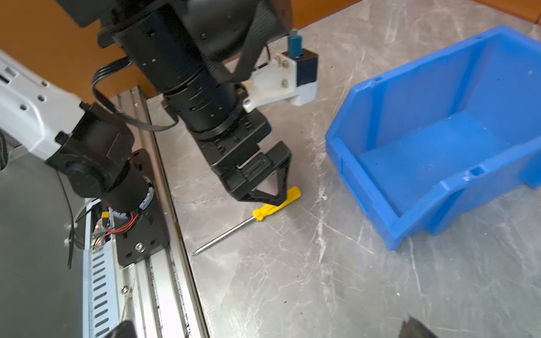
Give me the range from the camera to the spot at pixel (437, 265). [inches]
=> 11.4
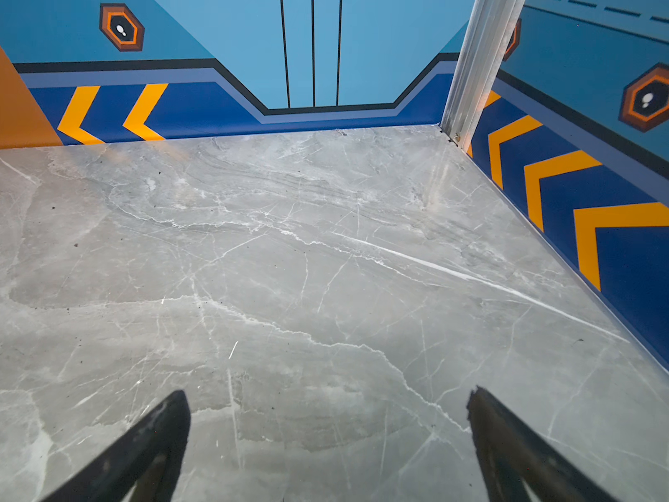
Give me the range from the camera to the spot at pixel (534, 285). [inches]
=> 9.3
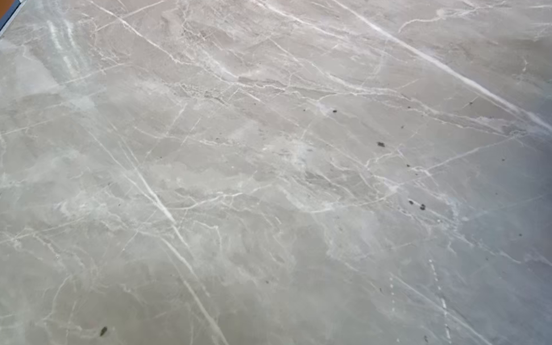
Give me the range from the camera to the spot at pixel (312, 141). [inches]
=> 9.2
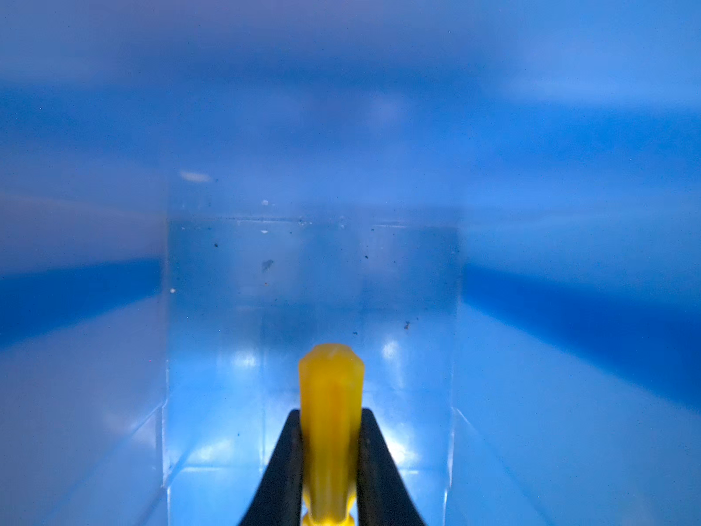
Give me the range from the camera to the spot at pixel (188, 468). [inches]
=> 5.1
